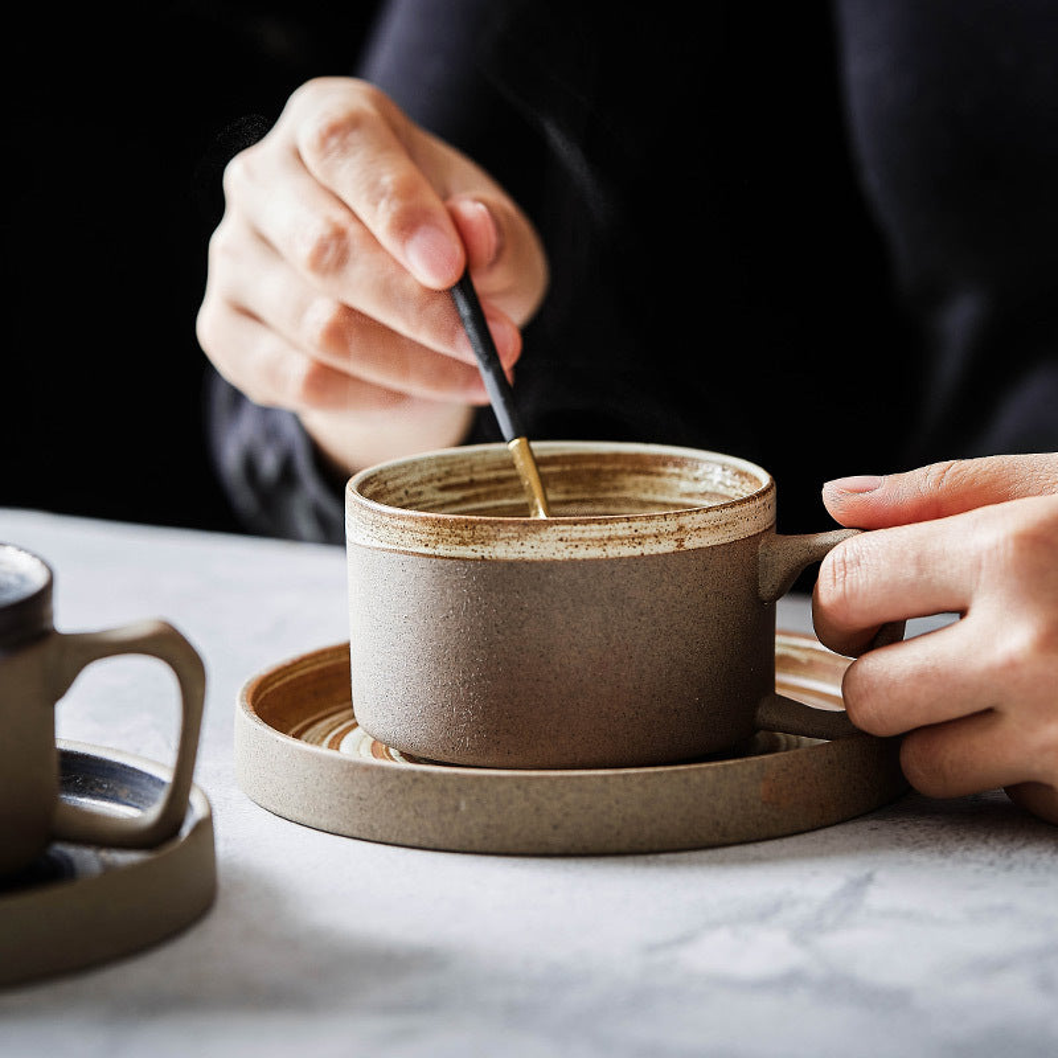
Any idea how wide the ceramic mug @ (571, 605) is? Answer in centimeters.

8.6 cm

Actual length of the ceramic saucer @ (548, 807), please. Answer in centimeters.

13.3 cm

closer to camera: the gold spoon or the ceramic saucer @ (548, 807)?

the ceramic saucer

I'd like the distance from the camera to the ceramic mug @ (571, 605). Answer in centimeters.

39.7 cm

